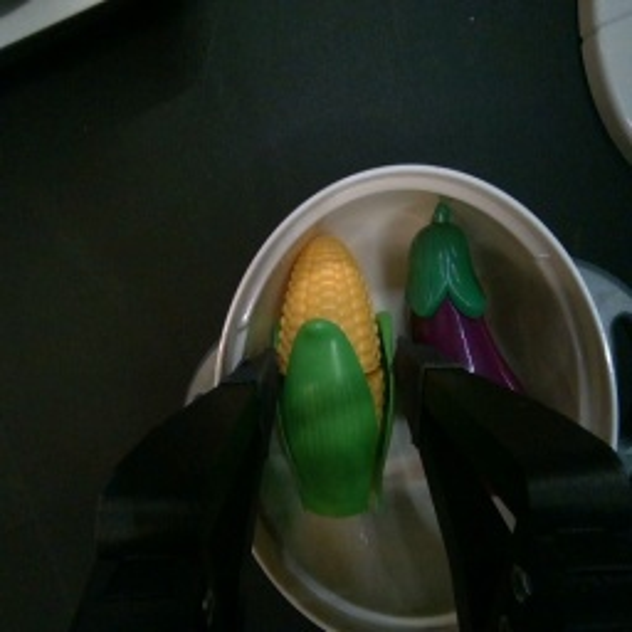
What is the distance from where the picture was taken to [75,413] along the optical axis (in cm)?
17.4

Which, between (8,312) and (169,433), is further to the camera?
(8,312)

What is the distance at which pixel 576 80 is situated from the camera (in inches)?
6.25

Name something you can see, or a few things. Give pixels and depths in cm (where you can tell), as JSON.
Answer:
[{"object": "white bowl", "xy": [556, 334]}, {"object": "corn", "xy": [329, 346]}, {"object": "eggplant", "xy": [453, 302], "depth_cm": 12.8}]

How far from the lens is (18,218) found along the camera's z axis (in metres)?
0.165

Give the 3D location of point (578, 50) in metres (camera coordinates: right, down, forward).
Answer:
(0.107, -0.081, 0.158)

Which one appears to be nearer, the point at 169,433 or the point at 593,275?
the point at 169,433

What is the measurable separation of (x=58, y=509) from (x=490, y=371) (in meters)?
0.192

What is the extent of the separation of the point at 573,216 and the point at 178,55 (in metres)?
0.174

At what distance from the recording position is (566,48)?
157 mm

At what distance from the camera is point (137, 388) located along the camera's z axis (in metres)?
0.172

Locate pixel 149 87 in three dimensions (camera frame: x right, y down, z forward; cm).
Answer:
(-7.0, -7.0, 16.0)

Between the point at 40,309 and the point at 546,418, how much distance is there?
19.3 cm

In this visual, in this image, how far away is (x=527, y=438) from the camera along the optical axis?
0.260 feet

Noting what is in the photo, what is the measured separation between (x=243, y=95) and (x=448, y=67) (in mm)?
85

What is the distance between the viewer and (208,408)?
9.8 cm

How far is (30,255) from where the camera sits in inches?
6.57

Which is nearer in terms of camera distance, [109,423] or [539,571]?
[539,571]
